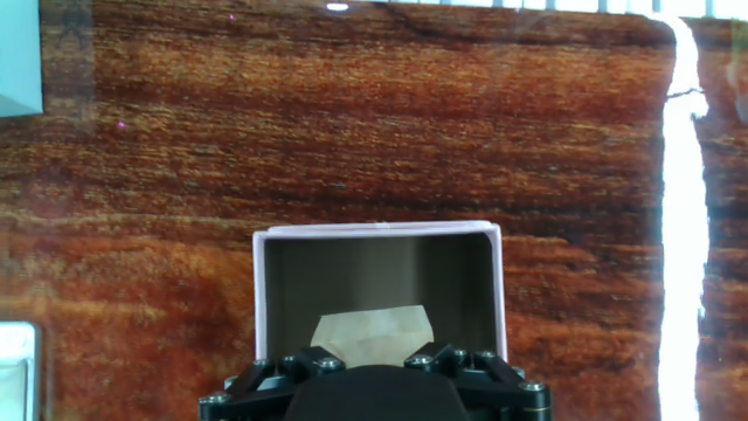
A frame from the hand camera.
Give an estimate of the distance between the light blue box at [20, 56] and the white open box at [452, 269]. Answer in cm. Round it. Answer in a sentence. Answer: I get 35 centimeters.
